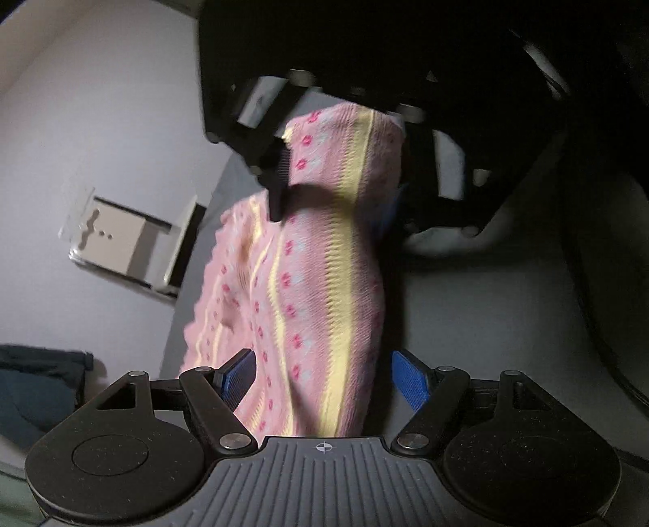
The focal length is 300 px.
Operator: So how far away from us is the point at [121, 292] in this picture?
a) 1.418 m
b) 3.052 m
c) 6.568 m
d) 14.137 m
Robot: a
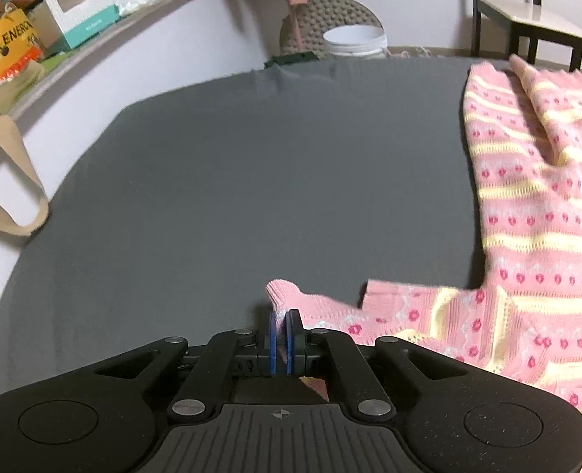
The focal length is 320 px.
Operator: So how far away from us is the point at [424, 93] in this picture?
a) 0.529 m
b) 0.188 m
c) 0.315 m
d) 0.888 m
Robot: c
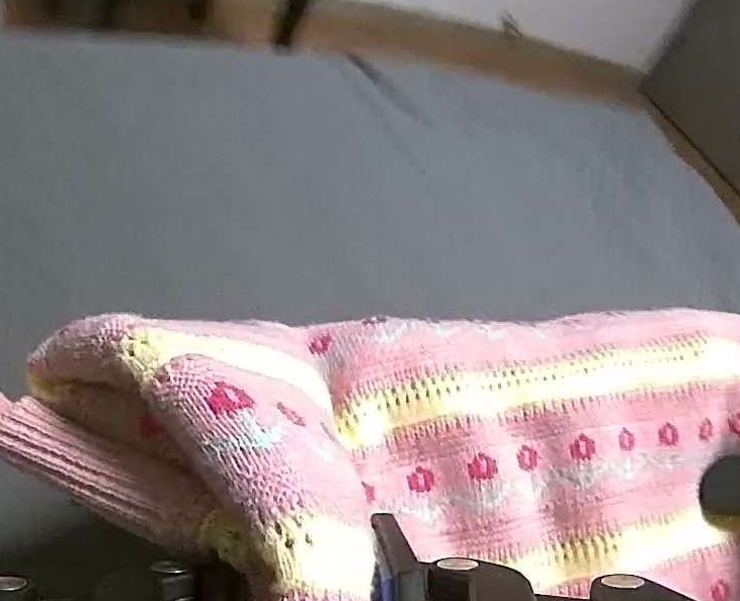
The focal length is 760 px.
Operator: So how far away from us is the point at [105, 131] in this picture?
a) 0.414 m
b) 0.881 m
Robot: a
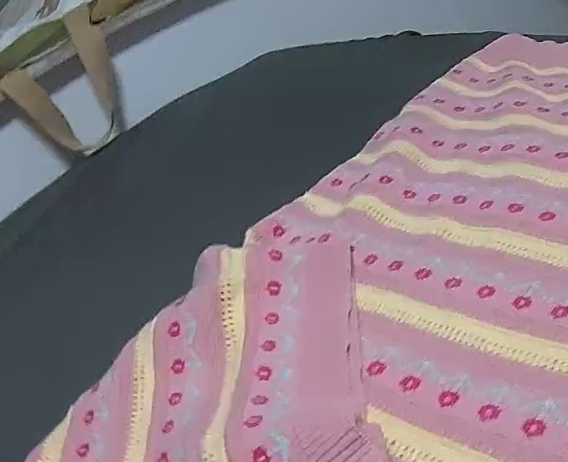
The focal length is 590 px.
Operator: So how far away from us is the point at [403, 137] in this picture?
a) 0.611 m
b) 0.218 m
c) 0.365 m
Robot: c
